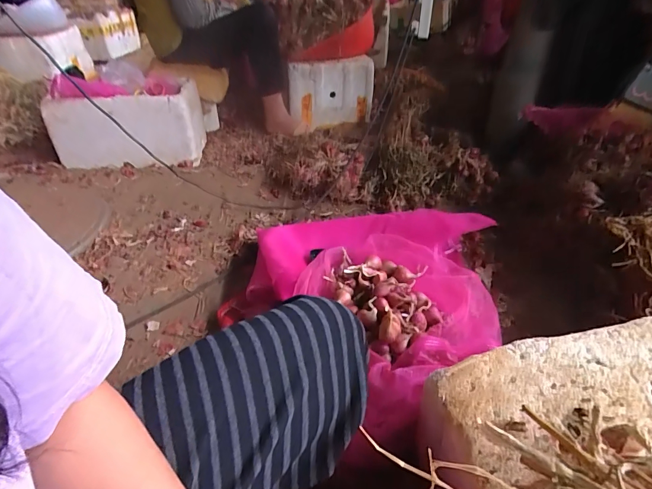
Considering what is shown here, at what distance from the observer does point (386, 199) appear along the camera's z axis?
1231 millimetres

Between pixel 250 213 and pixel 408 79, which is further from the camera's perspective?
pixel 408 79

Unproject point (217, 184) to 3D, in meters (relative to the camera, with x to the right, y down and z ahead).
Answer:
(-0.392, -0.218, 1.411)

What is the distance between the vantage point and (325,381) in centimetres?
42.8

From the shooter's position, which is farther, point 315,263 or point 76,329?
point 315,263

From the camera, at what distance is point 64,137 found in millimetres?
1346

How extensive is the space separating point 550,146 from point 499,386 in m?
1.244

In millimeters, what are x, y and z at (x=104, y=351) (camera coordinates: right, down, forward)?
(-178, 86, 313)

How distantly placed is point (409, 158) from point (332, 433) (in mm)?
1003

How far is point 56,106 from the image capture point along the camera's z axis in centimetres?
130.5

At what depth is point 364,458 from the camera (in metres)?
0.577

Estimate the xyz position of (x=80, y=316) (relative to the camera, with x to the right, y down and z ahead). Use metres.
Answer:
(-0.187, 0.054, 0.296)

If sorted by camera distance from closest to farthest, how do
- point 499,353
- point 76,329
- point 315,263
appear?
point 76,329
point 499,353
point 315,263

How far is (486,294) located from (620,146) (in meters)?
0.801

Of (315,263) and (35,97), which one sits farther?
(35,97)

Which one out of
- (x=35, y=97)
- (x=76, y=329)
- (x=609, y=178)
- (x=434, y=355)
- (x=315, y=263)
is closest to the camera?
(x=76, y=329)

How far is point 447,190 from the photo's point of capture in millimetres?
1319

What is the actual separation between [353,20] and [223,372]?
5.583 feet

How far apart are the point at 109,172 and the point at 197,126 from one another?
0.384 metres

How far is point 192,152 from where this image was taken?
4.962ft

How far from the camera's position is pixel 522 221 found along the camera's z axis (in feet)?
3.528

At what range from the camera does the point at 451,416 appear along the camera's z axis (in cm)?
39.5

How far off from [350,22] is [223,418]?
176.7 cm
